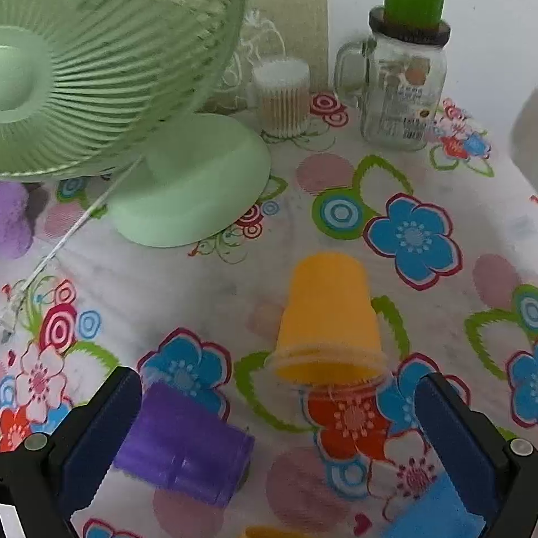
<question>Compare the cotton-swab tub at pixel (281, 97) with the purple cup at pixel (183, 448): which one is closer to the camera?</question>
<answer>The purple cup</answer>
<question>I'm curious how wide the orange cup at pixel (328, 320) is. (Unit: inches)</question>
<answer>2 inches</answer>
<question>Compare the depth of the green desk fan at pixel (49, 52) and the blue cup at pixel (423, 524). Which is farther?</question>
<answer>The blue cup</answer>
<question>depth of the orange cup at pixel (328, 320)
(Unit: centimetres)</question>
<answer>19 centimetres</answer>
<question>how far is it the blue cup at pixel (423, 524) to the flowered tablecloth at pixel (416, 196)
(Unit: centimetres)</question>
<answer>27 centimetres</answer>
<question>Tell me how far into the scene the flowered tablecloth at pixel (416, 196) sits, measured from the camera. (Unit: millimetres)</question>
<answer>297 millimetres</answer>
